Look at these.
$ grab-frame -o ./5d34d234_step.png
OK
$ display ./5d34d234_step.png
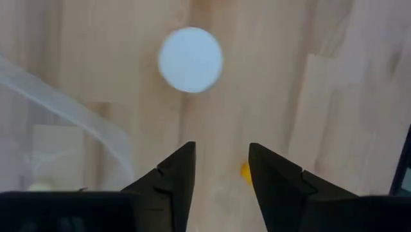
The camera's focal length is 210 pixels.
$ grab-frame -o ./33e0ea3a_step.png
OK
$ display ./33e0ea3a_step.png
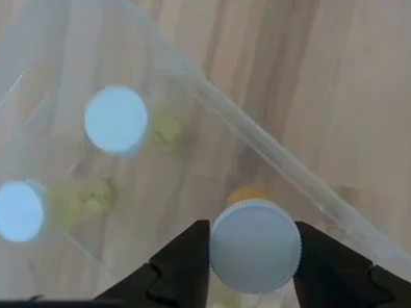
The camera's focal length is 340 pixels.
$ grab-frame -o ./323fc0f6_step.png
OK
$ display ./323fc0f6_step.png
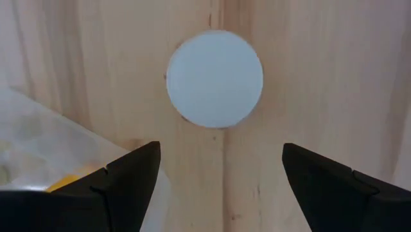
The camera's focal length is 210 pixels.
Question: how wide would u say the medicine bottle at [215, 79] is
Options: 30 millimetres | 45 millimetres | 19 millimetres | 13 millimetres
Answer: 45 millimetres

